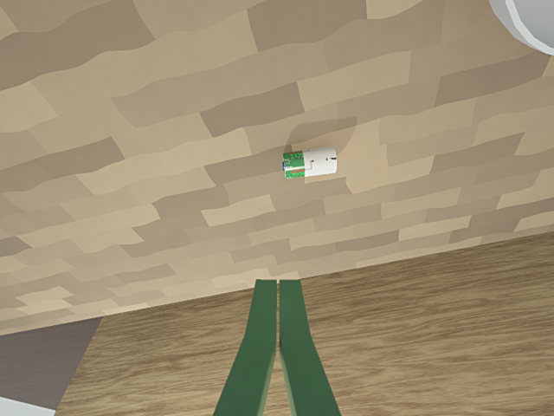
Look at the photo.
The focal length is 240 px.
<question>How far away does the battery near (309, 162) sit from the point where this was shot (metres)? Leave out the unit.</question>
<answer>0.229</answer>
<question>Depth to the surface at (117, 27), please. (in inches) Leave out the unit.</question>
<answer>6.9</answer>
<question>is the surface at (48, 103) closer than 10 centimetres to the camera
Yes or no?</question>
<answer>No</answer>
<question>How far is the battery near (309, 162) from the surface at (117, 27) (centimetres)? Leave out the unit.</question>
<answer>17.9</answer>
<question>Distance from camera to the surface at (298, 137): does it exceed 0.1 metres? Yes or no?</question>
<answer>Yes</answer>
